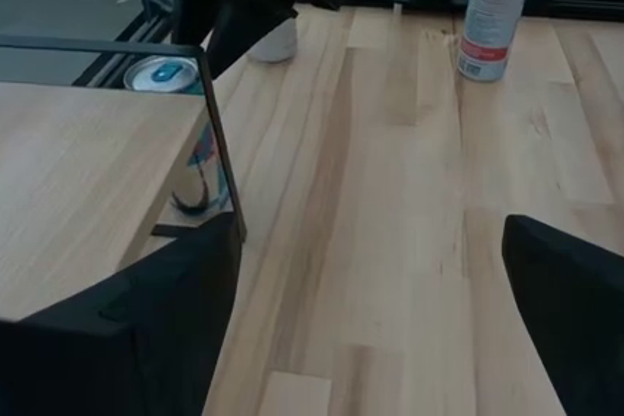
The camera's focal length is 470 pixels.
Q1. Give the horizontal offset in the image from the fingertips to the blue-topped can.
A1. 13.2 centimeters to the left

